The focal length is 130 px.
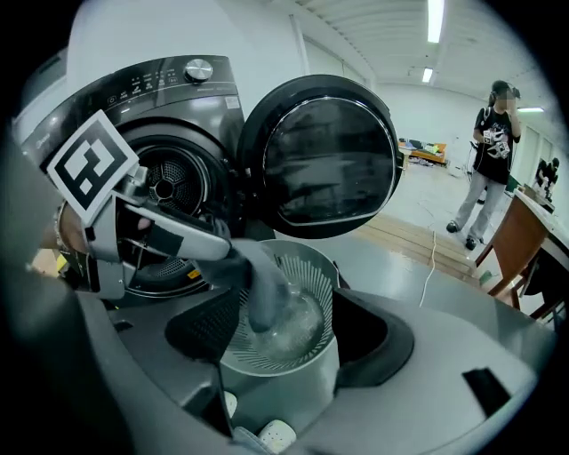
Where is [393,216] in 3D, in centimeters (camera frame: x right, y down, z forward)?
(106.0, -8.3, 110.1)

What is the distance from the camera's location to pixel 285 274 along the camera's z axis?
1.591 feet

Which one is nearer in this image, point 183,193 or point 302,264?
point 302,264

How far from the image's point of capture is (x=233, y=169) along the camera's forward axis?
34.4 cm

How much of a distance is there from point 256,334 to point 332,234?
47.3cm

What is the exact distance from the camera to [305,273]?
1.415 feet

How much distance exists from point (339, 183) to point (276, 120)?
20.6cm

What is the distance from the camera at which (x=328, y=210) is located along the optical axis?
350 millimetres

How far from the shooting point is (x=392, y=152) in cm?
26.2

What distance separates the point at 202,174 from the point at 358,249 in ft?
3.161

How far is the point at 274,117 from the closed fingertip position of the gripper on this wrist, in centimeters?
31.1

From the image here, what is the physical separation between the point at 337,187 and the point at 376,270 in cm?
48.9

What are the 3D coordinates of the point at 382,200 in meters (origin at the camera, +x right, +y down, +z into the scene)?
(0.274, -0.069, 0.324)

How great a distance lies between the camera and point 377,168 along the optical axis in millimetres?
286

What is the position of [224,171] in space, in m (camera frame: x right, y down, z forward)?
(-0.167, -0.148, 0.336)

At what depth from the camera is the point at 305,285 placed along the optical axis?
47.9 centimetres

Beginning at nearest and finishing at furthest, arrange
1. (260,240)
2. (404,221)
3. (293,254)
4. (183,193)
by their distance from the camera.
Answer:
1. (293,254)
2. (260,240)
3. (183,193)
4. (404,221)

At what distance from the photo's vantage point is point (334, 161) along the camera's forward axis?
28.6 centimetres

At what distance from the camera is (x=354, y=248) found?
2.238ft

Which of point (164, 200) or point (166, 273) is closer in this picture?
point (166, 273)

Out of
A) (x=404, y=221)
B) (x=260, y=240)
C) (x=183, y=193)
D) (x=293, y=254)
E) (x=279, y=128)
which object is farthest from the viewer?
(x=404, y=221)

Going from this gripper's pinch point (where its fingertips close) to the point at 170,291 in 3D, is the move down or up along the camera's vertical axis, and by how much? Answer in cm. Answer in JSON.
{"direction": "down", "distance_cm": 15.0}

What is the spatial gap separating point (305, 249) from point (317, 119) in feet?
1.052

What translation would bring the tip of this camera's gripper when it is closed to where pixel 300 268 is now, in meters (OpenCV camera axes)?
(0.057, 0.095, 0.328)

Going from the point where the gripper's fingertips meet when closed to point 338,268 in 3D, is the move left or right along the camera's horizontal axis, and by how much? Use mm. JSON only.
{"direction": "right", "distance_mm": 126}

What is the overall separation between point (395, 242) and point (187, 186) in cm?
135.6

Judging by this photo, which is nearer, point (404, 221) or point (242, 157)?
point (242, 157)
